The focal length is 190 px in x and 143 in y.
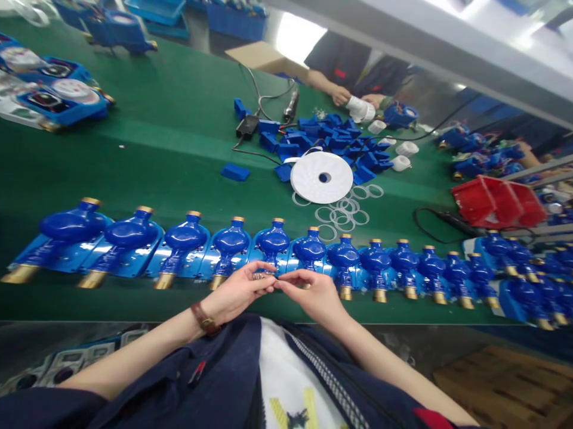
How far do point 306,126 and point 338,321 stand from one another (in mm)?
757

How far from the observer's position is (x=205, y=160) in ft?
1.808

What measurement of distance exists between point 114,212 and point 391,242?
807 mm

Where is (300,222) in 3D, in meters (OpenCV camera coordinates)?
(0.044, 0.033, 0.575)

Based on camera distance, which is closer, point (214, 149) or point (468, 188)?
point (214, 149)

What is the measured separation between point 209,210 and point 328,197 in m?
0.349

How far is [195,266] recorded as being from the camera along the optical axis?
380 millimetres

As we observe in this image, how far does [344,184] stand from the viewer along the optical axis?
23.51 inches

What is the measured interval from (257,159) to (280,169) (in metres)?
0.088

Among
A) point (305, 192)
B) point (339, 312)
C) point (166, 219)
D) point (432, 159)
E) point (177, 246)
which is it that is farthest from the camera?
point (432, 159)

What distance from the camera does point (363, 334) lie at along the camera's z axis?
0.807ft

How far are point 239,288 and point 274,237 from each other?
168 millimetres

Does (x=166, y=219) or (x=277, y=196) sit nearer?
(x=166, y=219)

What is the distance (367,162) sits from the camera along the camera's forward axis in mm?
741

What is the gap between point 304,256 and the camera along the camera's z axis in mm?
438

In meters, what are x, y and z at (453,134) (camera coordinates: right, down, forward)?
(0.797, -0.511, 0.925)

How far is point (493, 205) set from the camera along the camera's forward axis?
0.706m

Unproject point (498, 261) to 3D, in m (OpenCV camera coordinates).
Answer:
(0.702, 0.207, 0.633)

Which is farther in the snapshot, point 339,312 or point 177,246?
point 177,246

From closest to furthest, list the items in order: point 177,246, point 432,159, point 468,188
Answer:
point 177,246 < point 468,188 < point 432,159

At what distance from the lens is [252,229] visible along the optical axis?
0.511 m

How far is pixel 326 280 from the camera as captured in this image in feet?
0.905

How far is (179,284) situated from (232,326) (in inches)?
10.76
